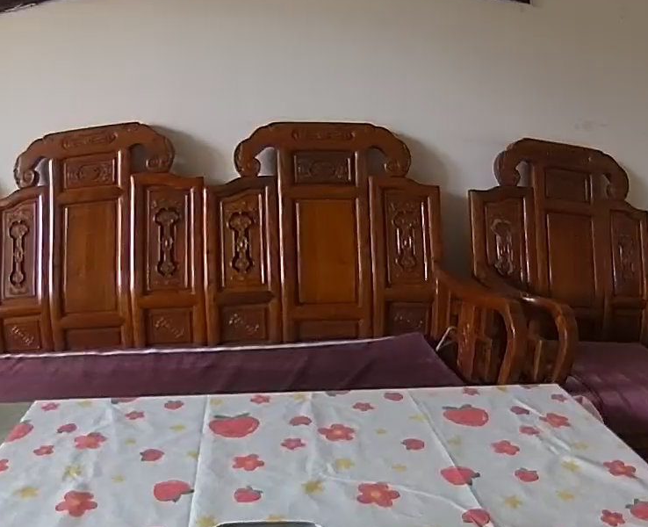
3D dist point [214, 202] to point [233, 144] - 19 centimetres
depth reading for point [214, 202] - 157 centimetres
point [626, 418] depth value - 107 centimetres
